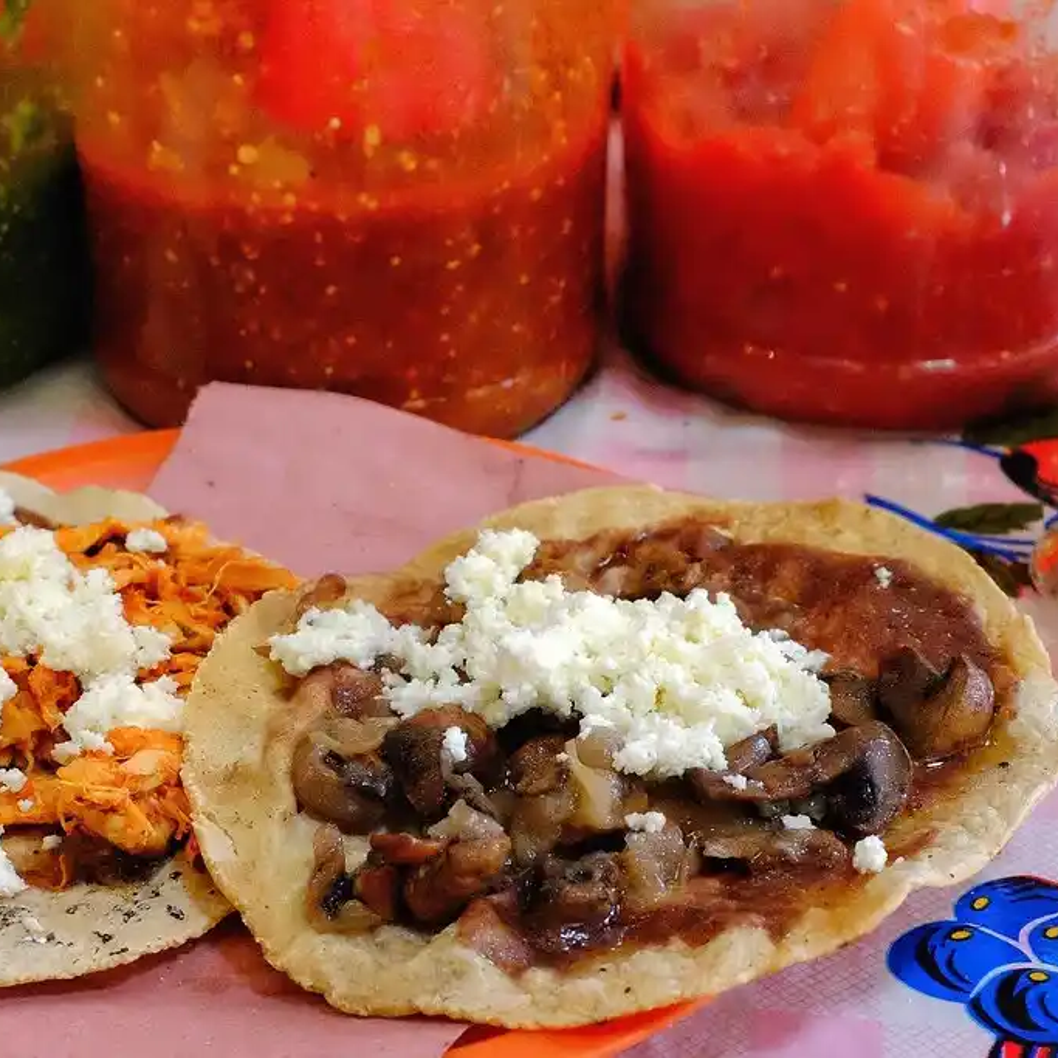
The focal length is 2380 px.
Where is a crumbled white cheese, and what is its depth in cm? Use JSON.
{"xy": [583, 663], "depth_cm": 34.2}
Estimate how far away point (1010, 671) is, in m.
0.35
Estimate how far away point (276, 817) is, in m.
0.34
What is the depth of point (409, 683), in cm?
35.4
